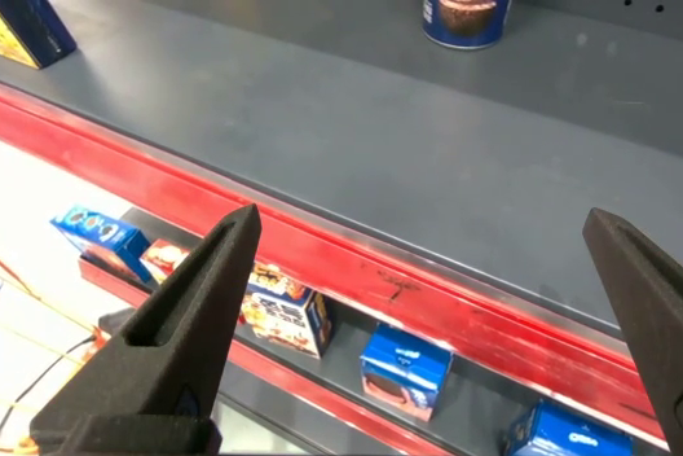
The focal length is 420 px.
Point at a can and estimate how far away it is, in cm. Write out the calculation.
Location: (465, 23)
Edges: (423, 24), (505, 24)
Span in pixels = 505 - 423 = 82 px
Physical span ≈ 7.1 cm
Distance = focal length * physical span / span in pixels = 420 * 7.1 / 82 = 36.4 cm
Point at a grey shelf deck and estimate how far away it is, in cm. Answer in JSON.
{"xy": [450, 149], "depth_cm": 29.4}
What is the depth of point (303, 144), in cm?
29.0
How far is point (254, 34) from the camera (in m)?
0.366
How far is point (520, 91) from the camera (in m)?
0.335
